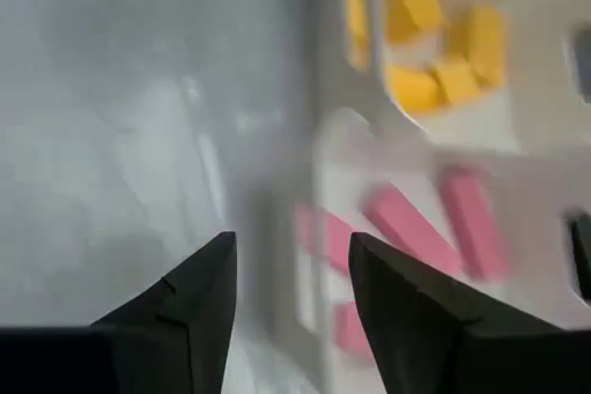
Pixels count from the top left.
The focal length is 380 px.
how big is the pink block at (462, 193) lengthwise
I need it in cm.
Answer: 8.1 cm
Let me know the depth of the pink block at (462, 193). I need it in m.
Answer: 0.270 m
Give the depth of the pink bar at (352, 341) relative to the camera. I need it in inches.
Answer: 9.5 in
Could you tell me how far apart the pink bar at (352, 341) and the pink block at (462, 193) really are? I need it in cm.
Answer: 13.2 cm
